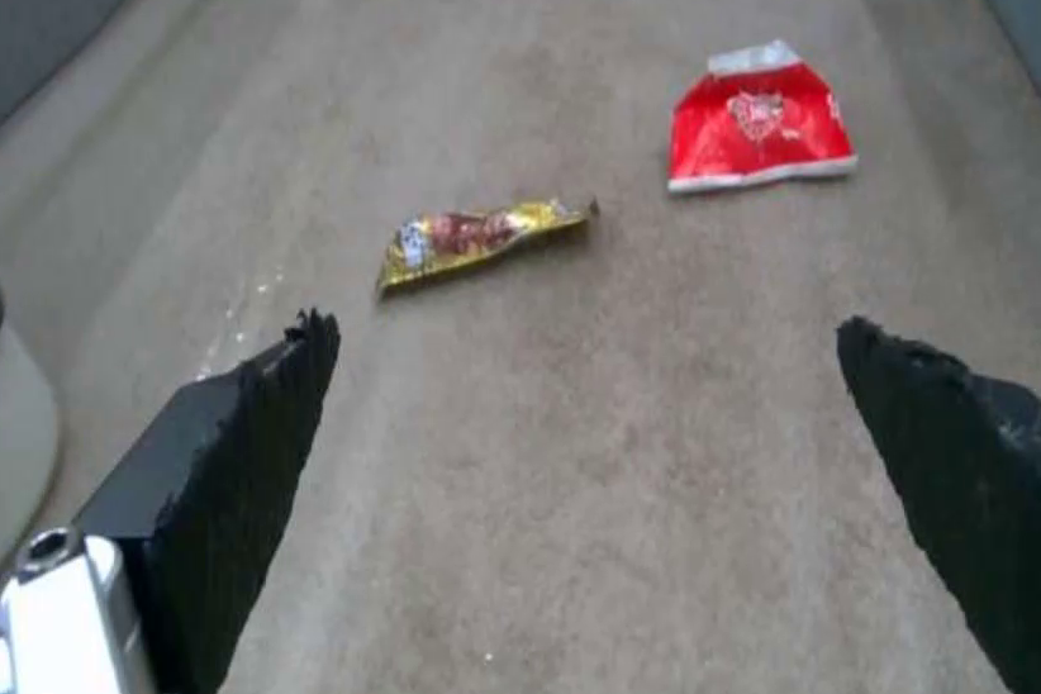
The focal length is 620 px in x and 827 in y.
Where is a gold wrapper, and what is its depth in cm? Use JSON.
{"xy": [432, 245], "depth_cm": 55.3}
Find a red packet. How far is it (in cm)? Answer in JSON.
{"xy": [756, 120], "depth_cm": 54.9}
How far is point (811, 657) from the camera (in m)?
0.342
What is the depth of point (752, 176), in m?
0.551
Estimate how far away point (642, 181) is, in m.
0.585
